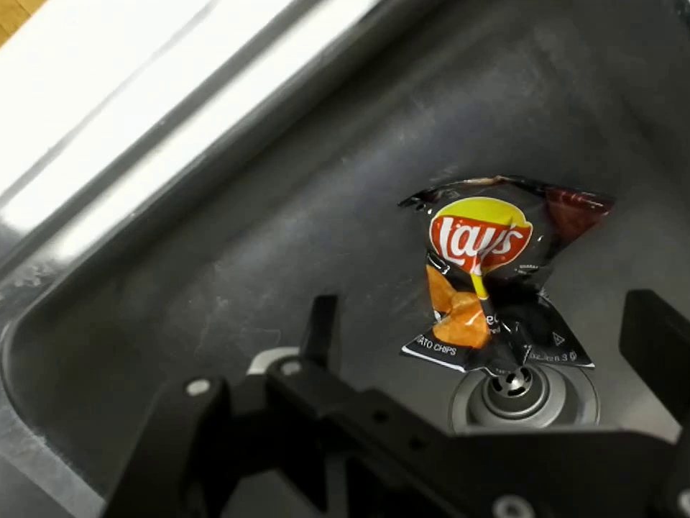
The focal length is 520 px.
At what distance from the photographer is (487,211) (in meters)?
0.29

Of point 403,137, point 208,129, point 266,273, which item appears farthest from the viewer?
point 266,273

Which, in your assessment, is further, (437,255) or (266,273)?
(266,273)

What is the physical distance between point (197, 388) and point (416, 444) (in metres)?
0.05

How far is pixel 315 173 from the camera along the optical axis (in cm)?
35.0

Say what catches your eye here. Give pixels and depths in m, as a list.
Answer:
- packet (481, 237): 0.289 m

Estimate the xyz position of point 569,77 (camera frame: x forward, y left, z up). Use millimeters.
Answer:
(315, -139, 113)

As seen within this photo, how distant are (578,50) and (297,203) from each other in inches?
7.91

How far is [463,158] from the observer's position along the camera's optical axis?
340 millimetres

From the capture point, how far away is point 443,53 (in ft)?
1.04

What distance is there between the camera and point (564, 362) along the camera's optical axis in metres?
0.33

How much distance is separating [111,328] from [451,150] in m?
0.26

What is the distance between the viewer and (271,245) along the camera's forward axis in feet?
1.22

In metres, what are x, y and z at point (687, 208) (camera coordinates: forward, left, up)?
(0.334, -0.228, 0.033)

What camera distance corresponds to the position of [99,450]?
1.049ft

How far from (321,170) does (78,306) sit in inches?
6.67

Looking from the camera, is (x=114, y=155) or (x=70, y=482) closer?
(x=114, y=155)

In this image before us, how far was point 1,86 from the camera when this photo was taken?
0.22 metres
